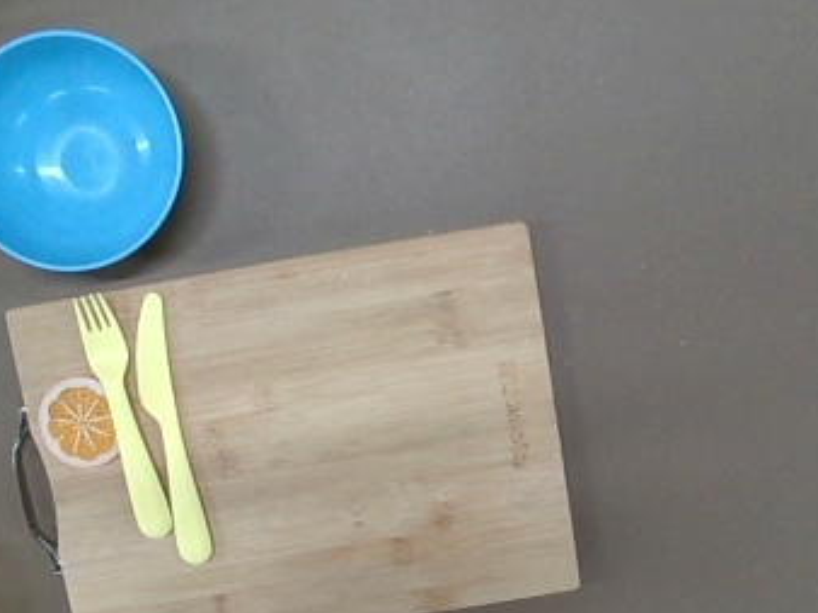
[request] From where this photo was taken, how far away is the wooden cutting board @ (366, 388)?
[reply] about 587 mm
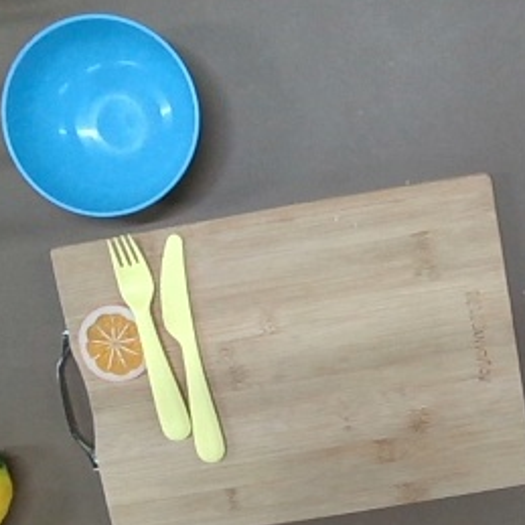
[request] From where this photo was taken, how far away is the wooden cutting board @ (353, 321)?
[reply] about 583 mm
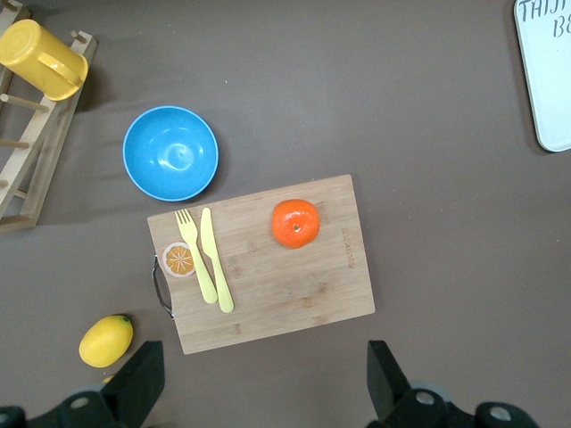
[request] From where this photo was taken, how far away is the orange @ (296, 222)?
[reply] about 500 mm
